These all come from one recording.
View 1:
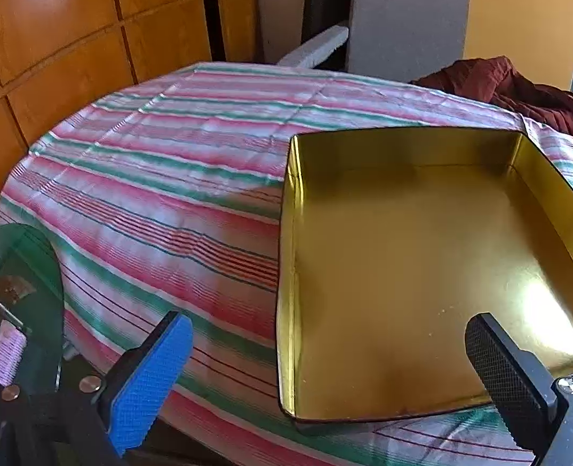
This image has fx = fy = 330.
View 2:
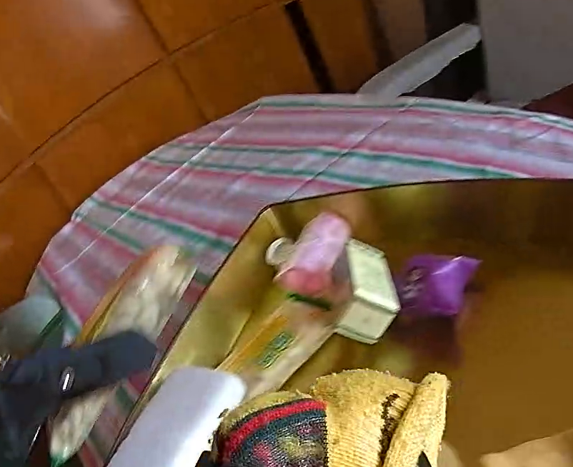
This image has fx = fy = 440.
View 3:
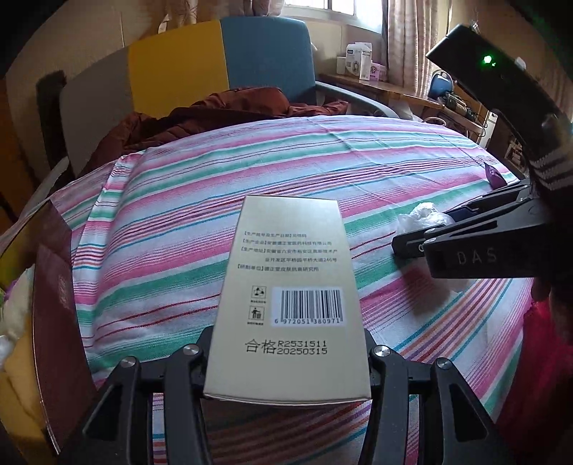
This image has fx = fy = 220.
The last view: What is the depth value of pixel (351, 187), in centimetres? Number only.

21.2

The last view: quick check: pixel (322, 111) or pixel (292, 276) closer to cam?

pixel (292, 276)

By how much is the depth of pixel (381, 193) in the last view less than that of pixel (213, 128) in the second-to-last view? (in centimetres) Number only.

65.0

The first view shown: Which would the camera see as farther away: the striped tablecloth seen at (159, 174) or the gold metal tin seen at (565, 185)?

striped tablecloth

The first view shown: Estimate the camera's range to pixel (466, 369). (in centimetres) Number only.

19.4

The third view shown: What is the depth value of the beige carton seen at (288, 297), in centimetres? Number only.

7.5

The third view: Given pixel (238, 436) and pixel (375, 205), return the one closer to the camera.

pixel (238, 436)

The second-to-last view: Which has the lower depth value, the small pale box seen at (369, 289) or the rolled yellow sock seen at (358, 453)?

rolled yellow sock

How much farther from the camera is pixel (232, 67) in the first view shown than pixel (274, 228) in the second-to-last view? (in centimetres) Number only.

27.5

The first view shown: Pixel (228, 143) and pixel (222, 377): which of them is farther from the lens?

pixel (228, 143)

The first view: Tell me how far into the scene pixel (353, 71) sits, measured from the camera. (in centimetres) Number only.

99.4

